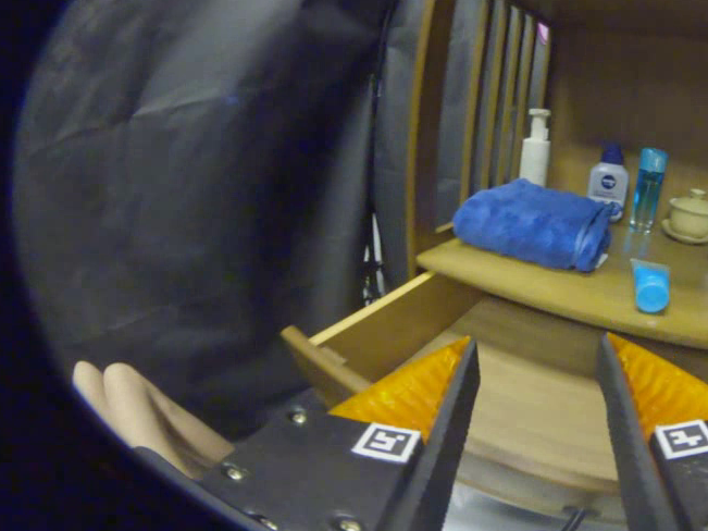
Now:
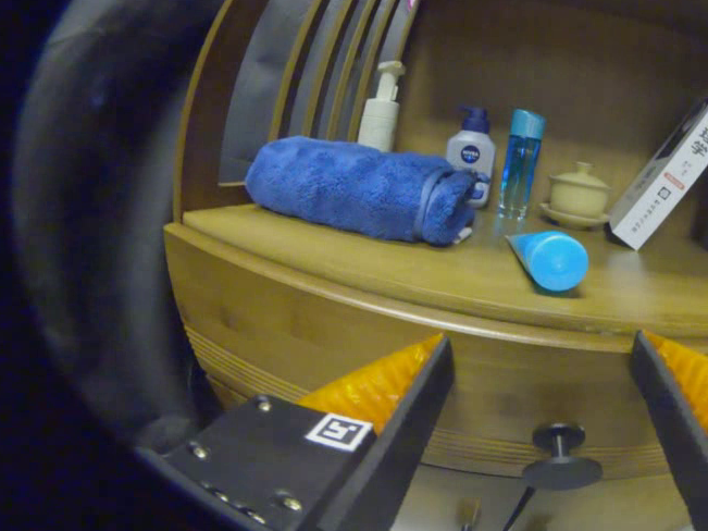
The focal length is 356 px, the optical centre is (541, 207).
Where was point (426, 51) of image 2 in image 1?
[565, 84]
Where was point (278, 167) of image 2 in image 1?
[479, 221]
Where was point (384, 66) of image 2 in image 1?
[534, 112]
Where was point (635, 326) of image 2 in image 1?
[689, 339]
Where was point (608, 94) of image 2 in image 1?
out of view
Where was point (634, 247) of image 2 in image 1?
out of view
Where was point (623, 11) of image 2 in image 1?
out of view
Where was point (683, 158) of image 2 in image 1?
out of view
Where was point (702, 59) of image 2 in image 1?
out of view
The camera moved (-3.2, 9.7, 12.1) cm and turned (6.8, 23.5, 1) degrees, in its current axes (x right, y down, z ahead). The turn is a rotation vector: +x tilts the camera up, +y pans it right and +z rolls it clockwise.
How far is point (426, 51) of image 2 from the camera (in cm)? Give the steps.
Same point in image 1: (565, 84)
Lens distortion: too large to triangulate
Depth by eye ≈ 49.0 cm
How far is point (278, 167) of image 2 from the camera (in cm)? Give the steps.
Same point in image 1: (479, 221)
Lens distortion: too large to triangulate
Depth by eye ≈ 20.6 cm
